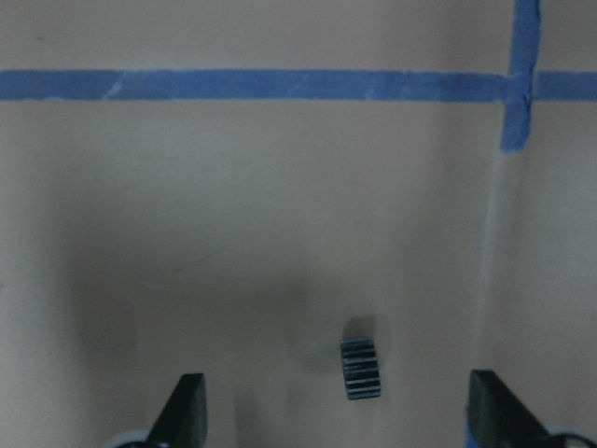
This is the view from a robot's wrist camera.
When you look at this photo, can you tell me which of the two, point column 246, row 325 or point column 374, row 35, is positioned farther away from the camera that took it?
Answer: point column 246, row 325
Point column 16, row 236 — depth? Measure in centimetres. A rough figure will do.
Answer: 16
Depth of point column 389, row 183 from the viewer? Measure in centimetres. A rough figure will do.
Answer: 16
